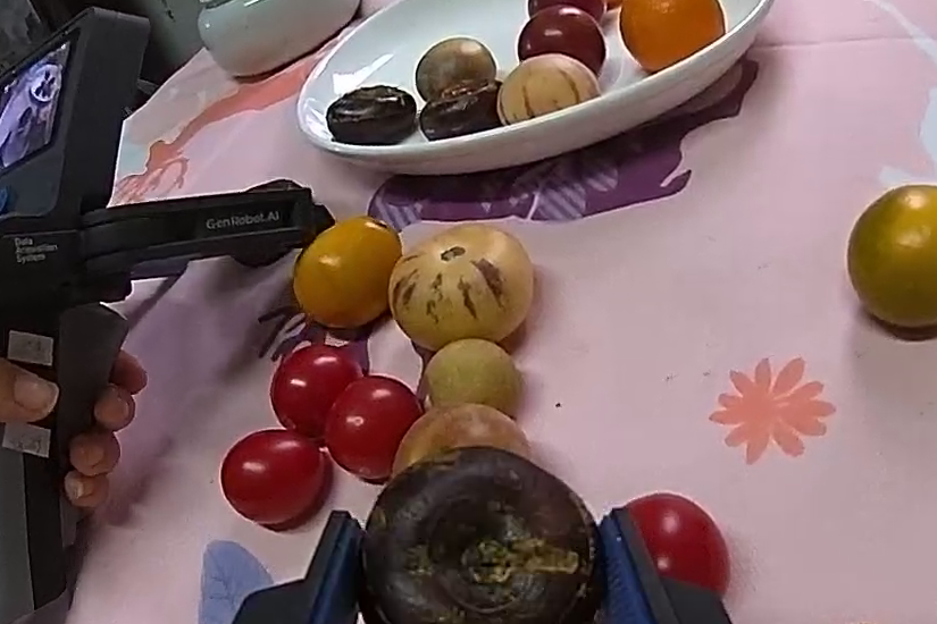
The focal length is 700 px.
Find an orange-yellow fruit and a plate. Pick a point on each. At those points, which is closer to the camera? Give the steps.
Orange-yellow fruit: at (348, 271), depth ≈ 23.2 cm
Plate: at (427, 10), depth ≈ 41.1 cm
Comparison: 23.2 < 41.1
Answer: orange-yellow fruit
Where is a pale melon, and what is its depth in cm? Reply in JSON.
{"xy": [461, 288], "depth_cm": 20.4}
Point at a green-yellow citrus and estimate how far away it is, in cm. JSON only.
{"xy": [915, 254], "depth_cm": 15.4}
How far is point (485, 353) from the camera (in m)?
0.197
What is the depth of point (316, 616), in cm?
8.7
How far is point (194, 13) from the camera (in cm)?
133.7
